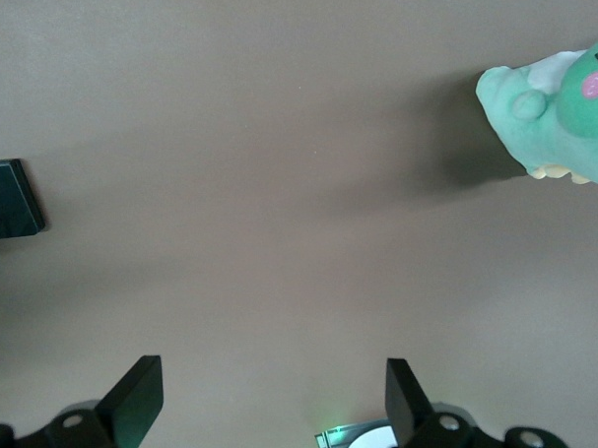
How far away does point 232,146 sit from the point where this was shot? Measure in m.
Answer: About 0.412 m
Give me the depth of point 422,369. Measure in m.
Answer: About 0.567 m
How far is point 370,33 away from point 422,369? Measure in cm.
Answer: About 46.5 cm
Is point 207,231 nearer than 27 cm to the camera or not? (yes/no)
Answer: No
